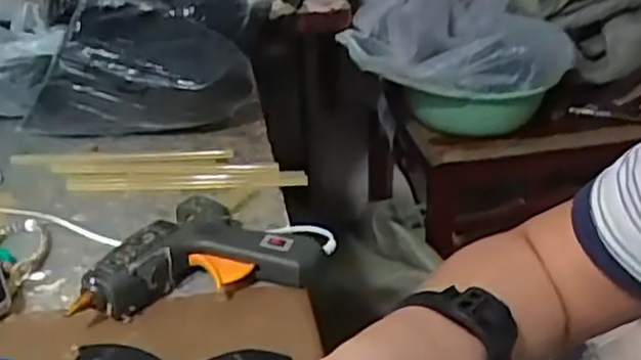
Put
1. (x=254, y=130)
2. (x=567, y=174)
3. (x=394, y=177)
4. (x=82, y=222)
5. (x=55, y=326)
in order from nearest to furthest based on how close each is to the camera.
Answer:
(x=55, y=326), (x=82, y=222), (x=254, y=130), (x=567, y=174), (x=394, y=177)

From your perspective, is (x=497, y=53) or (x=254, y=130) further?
(x=497, y=53)

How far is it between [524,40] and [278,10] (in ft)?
1.396

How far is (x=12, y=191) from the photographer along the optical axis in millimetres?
765

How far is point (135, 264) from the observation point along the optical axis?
0.574 meters

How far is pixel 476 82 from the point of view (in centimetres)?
117.8

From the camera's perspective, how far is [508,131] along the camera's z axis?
4.250ft

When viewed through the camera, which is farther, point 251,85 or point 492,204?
point 492,204

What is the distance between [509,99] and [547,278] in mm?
873

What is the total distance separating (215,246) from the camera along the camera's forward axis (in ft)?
2.014

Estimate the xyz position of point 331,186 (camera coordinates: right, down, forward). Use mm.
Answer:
(28, 18, 1797)

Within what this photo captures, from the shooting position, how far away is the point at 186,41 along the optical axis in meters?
0.856

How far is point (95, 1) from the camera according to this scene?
0.852 metres

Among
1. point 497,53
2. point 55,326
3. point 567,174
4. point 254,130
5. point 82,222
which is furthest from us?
point 567,174

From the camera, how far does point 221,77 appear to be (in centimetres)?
81.3

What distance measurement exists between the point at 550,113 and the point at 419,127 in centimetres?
28.7

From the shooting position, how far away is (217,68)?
82.0 centimetres

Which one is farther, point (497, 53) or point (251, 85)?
point (497, 53)

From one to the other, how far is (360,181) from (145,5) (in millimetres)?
1049

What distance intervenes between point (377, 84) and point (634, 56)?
55.2cm

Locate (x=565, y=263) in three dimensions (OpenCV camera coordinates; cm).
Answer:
(14.6, 5.0, 40.6)

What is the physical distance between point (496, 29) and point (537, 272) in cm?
90.2

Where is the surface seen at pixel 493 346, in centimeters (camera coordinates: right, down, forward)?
(8.2, 7.9, 32.3)
